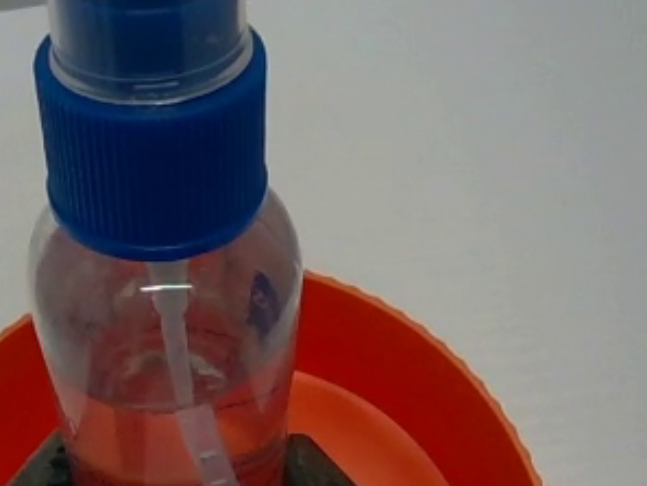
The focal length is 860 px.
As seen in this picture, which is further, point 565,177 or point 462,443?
point 565,177

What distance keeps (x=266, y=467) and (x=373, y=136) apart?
0.228 metres

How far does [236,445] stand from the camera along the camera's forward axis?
4.09 inches

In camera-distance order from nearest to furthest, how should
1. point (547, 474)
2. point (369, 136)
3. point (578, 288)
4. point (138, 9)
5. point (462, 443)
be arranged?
point (138, 9) < point (462, 443) < point (547, 474) < point (578, 288) < point (369, 136)

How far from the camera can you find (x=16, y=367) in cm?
19.9

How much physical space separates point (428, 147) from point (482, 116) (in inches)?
0.94

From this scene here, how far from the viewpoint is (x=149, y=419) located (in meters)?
0.095

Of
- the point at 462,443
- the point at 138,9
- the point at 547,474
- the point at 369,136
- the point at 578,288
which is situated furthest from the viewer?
the point at 369,136

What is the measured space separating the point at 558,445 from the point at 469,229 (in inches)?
3.14

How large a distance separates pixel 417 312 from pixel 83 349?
216mm

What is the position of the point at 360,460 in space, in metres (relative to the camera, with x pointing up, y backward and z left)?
(-0.048, -0.190, -0.008)

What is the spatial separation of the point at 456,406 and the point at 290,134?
16.8cm

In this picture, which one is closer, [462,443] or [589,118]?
[462,443]

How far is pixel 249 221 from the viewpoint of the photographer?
8.8 centimetres

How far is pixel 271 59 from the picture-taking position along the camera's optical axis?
1.133 feet

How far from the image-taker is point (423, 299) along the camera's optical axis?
0.984ft

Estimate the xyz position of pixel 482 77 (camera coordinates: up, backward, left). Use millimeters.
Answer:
(62, -342, -58)

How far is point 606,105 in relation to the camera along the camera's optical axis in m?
0.336

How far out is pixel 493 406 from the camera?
0.583ft

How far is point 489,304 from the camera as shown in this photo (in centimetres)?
30.0

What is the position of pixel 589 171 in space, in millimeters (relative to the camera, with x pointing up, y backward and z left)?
(25, -323, -93)

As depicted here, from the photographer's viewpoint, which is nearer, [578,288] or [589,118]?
[578,288]

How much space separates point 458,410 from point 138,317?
0.113 metres
